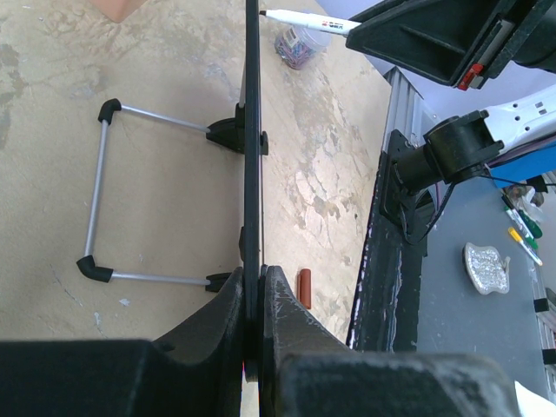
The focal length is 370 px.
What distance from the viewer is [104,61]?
1.135ft

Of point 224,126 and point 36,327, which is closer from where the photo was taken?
point 36,327

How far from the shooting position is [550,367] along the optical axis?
2.430 feet

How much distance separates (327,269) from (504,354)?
0.433 meters

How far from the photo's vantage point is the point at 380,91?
698mm

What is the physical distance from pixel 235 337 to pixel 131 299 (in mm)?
233

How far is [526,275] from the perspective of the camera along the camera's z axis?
2.757 ft

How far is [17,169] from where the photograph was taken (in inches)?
10.50

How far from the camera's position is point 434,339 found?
0.515m

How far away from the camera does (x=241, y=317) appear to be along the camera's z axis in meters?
0.091

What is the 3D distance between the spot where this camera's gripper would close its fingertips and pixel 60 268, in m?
0.186

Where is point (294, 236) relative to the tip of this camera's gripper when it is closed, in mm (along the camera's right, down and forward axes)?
(26, 5, 270)

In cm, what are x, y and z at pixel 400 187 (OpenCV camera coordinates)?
(19.3, -3.3, 58.5)

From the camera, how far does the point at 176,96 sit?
1.259 ft

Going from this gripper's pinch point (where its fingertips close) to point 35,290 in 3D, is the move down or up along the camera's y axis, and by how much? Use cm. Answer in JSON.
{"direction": "down", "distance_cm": 2.8}

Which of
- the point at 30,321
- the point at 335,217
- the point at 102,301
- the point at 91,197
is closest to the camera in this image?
the point at 30,321

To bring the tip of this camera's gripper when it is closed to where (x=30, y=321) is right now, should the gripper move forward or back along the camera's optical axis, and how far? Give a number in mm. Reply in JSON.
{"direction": "forward", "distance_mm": 92}

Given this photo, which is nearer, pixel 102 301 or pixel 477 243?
pixel 102 301

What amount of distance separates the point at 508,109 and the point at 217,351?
1.779 ft

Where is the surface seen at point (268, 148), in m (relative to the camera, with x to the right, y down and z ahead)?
(-0.011, -0.070, 0.444)

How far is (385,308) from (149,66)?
386 millimetres

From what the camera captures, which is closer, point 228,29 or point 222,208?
point 222,208

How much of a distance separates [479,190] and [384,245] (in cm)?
46.6

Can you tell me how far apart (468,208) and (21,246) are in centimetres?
76.8

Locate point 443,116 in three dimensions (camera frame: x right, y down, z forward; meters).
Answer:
(0.368, -0.203, 0.823)

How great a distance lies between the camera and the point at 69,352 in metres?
0.033

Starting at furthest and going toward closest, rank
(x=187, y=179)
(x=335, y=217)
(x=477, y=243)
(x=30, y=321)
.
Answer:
(x=477, y=243), (x=335, y=217), (x=187, y=179), (x=30, y=321)
